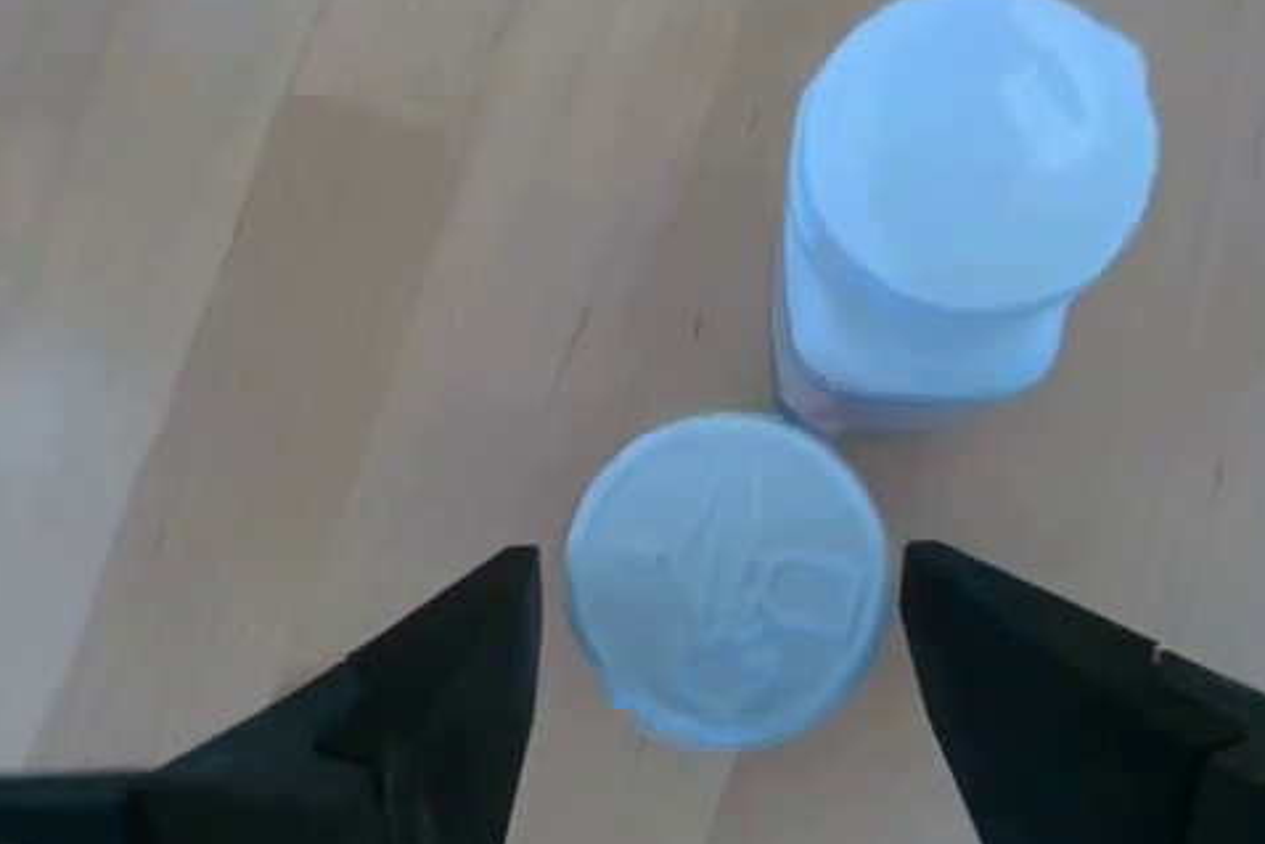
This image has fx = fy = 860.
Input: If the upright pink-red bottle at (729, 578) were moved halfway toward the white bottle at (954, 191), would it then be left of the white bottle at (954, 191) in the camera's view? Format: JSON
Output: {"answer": "yes"}
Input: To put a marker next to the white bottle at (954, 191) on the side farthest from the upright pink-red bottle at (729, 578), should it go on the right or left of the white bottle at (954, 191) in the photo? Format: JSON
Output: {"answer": "right"}
